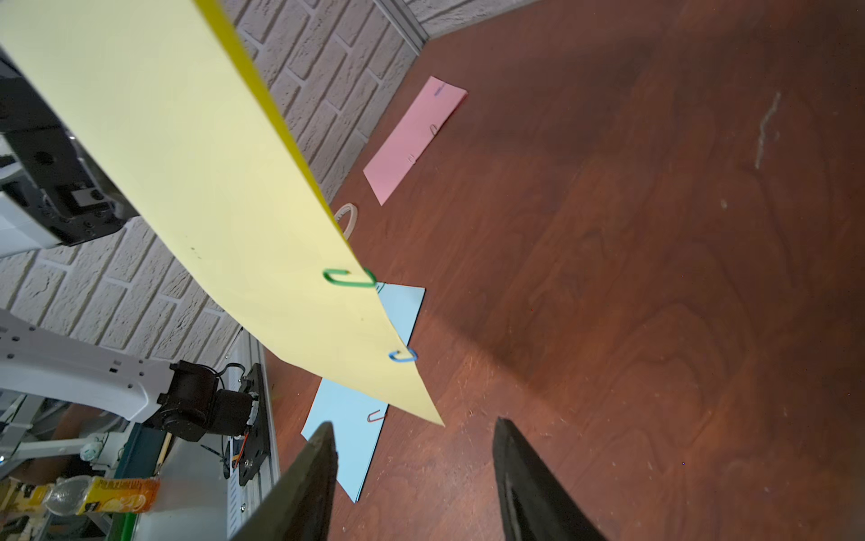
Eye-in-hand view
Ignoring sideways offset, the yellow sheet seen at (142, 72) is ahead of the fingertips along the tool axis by 1 cm.
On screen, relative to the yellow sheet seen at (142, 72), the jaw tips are lower.
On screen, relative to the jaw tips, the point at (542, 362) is higher.
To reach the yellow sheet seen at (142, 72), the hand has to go left.
